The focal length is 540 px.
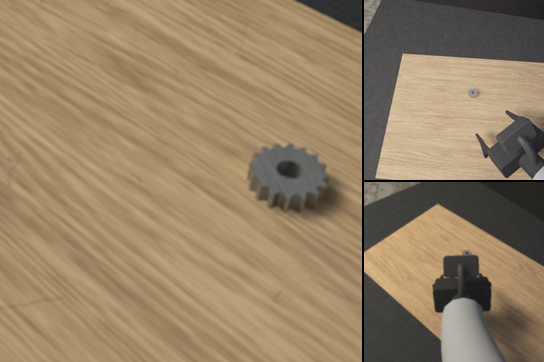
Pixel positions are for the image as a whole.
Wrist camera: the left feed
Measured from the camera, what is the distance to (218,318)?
0.515ft

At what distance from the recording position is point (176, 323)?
156mm

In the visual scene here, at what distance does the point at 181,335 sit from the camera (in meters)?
0.153

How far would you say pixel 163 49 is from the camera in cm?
25.9

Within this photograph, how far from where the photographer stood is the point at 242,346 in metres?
0.151

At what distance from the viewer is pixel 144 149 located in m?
0.208

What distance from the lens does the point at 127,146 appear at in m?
0.209

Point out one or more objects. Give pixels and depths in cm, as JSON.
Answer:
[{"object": "gear", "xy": [284, 188], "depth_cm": 18.6}]

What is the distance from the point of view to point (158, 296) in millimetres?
162
